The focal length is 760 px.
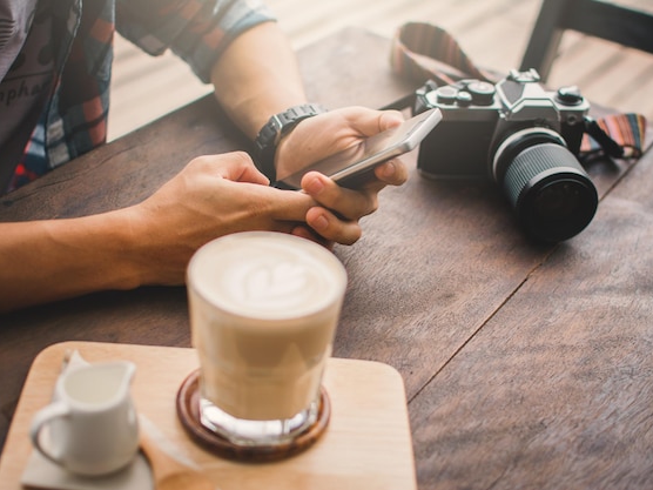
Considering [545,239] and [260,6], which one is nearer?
[545,239]

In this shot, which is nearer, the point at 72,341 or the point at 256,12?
the point at 72,341

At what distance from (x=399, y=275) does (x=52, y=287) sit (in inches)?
13.7

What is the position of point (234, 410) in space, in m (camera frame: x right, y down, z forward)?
(-0.07, 0.12, 0.57)

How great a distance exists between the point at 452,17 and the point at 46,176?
253 centimetres

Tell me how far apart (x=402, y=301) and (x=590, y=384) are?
194 mm

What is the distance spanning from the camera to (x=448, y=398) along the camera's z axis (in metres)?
0.67

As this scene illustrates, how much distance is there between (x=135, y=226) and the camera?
0.75m

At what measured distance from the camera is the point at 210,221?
76 centimetres

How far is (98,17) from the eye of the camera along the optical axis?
3.29 ft

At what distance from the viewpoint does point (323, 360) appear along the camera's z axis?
1.84 feet

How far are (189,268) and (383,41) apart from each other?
87cm

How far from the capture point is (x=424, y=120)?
0.75m

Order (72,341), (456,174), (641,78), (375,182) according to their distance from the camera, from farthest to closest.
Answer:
(641,78), (456,174), (375,182), (72,341)

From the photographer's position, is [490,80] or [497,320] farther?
[490,80]

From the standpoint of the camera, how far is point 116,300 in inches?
28.9

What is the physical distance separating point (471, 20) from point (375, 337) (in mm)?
2645

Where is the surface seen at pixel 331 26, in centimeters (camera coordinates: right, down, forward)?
(2, -82, 288)

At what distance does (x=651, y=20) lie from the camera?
1226 millimetres

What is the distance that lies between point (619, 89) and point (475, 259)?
214 centimetres

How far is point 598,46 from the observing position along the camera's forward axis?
301cm

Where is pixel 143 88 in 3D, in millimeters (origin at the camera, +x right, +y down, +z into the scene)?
(-584, -500, 2445)

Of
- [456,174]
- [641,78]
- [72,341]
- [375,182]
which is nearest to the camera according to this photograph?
[72,341]
